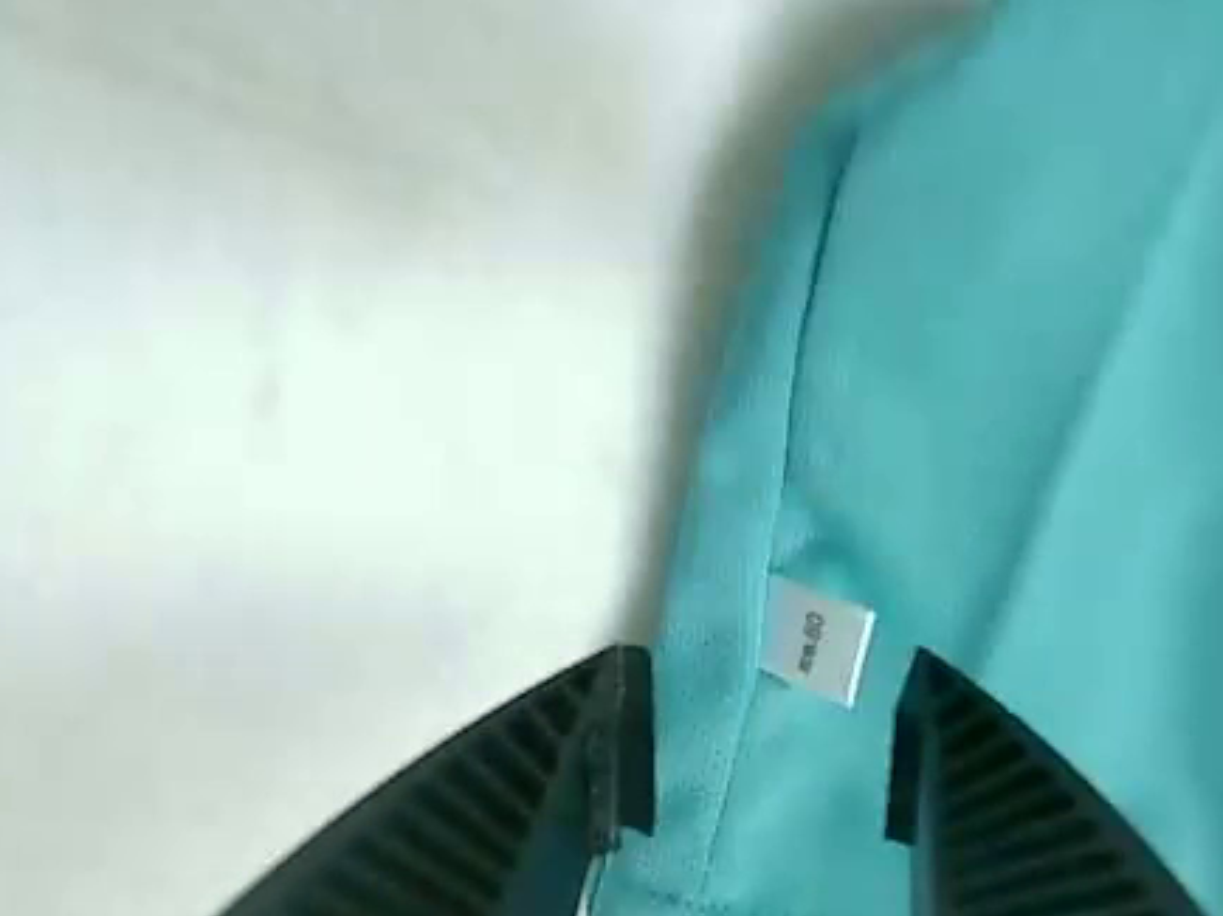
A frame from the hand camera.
For the small white tag near (818, 646), the width is 1.4 centimeters.
The camera's distance to the teal shirt near (1145, 486) comes out to 16.1 centimeters.
